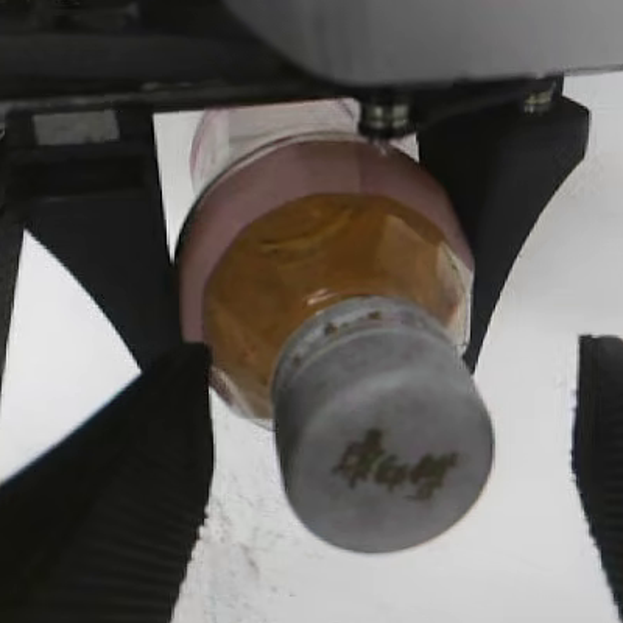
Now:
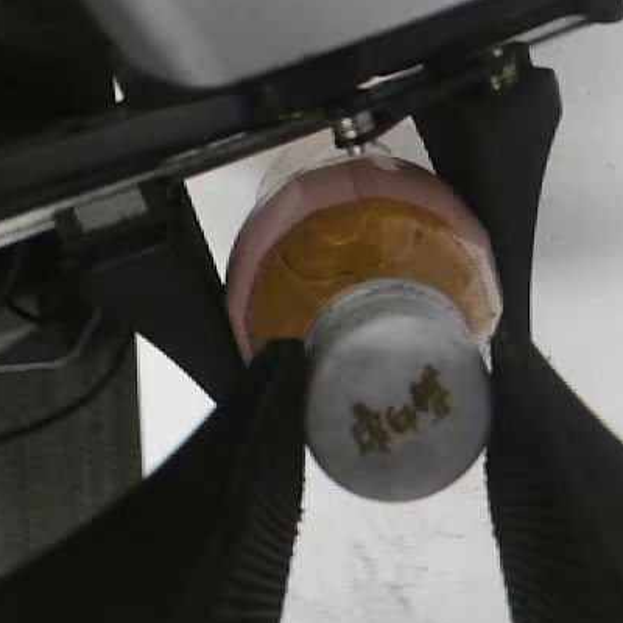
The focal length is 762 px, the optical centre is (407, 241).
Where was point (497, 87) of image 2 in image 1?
[530, 111]
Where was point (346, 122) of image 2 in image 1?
[378, 110]
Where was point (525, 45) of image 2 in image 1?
[564, 76]
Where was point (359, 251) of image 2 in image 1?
[358, 251]
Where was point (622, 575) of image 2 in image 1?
on the gripper
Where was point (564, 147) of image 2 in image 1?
hidden
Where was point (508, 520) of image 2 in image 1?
on the gripper
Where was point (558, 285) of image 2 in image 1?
hidden
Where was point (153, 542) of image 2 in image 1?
on the gripper
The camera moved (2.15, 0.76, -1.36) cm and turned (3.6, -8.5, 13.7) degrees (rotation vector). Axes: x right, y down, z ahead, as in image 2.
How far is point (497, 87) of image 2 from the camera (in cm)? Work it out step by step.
Match in image 1: (530, 111)
Lens distortion: small
With the camera's turn undone = (530, 111) rotated by (-3.6, 8.5, -13.7) degrees = (617, 116)
Shift in x = 617 - 497 = 120 px
Pixels from centre = 617 - 407 = 210 px
Depth = (focal length * move right - pixels from centre * move ahead) / shift = (762 * 2.15 - 210 * (-1.36)) / 120 = (1638.3 - (-285.6)) / 120 = 1923.9 / 120 = 16.0 cm
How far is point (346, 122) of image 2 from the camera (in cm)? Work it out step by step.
Match in image 1: (378, 110)
Lens distortion: small
With the camera's turn undone = (378, 110) rotated by (-3.6, 8.5, -13.7) degrees = (466, 155)
Shift in x = 466 - 346 = 120 px
Pixels from centre = 466 - 407 = 59 px
Depth = (focal length * move right - pixels from centre * move ahead) / shift = (762 * 2.15 - 59 * (-1.36)) / 120 = (1638.3 - (-80.24)) / 120 = 1718.54 / 120 = 14.3 cm
